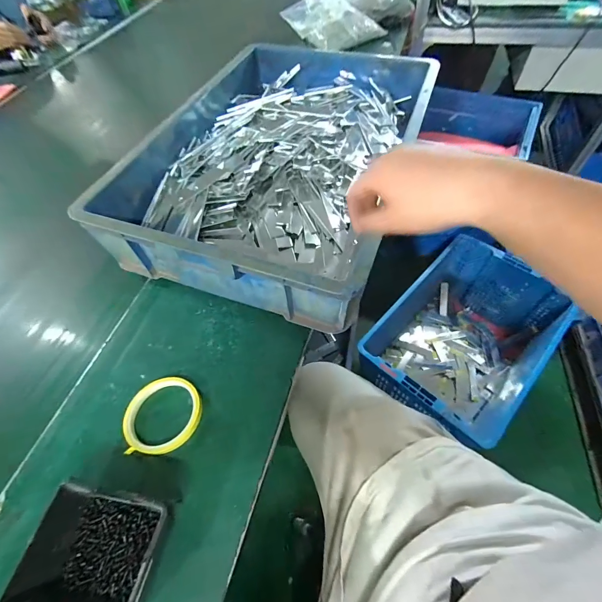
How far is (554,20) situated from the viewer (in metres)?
1.055

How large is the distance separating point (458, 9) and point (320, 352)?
1276 millimetres

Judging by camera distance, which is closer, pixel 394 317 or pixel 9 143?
pixel 9 143

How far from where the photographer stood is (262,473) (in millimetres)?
378

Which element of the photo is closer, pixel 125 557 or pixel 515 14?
pixel 125 557

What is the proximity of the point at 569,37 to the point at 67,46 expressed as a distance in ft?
5.668

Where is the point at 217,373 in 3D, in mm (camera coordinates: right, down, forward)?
(-115, 100, 450)

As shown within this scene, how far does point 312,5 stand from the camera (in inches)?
42.41

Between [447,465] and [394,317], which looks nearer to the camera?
[447,465]

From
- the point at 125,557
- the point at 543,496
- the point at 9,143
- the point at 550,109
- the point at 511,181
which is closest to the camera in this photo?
the point at 511,181

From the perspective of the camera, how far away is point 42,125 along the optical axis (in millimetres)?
969

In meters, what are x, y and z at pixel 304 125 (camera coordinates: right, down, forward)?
(0.006, -0.330, 0.612)

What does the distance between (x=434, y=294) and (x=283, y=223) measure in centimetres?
94.4

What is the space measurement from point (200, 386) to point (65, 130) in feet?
3.299

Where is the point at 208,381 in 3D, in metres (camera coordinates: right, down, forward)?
(-0.127, 0.110, 0.444)

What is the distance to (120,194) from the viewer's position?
0.509m

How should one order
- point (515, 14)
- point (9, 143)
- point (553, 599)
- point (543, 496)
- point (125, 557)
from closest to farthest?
point (553, 599), point (125, 557), point (543, 496), point (9, 143), point (515, 14)

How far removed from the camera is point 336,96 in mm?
708

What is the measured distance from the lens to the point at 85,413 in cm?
42.4

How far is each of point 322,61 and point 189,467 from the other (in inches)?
32.44

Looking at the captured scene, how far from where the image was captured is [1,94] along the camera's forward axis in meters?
0.982

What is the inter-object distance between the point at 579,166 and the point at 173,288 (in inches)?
67.97

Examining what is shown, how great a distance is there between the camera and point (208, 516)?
0.353m
